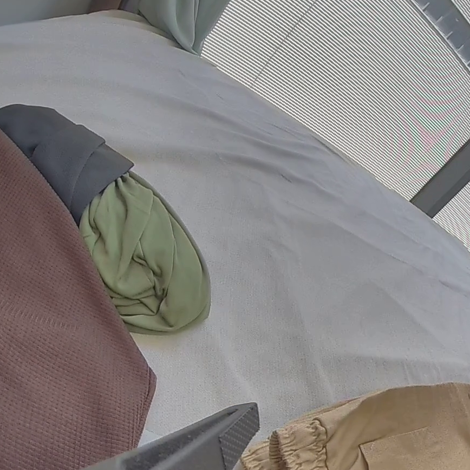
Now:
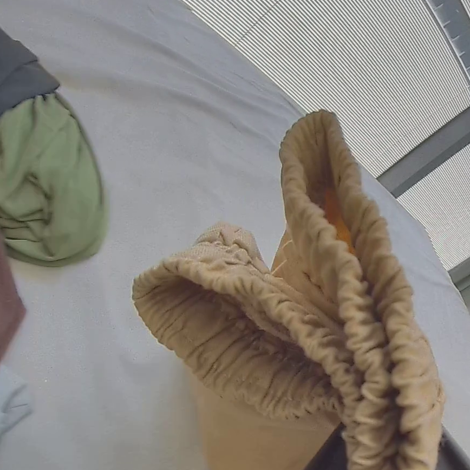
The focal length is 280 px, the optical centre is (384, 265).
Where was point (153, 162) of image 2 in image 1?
[230, 225]
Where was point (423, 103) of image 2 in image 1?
[445, 122]
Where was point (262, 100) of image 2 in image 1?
[299, 145]
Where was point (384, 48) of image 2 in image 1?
[400, 76]
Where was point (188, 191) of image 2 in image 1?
[265, 248]
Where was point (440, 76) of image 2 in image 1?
[457, 93]
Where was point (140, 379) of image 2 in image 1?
[264, 422]
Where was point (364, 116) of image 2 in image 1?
[391, 143]
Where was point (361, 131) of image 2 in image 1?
[390, 158]
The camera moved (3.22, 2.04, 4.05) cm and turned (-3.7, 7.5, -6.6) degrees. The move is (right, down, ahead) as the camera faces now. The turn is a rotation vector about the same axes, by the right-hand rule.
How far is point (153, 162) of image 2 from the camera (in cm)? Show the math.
Same point in image 1: (230, 225)
Lens distortion: too large to triangulate
Estimated depth ≈ 23.7 cm
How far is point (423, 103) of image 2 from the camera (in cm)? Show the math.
Same point in image 1: (445, 122)
Lens distortion: too large to triangulate
Estimated depth ≈ 125.9 cm
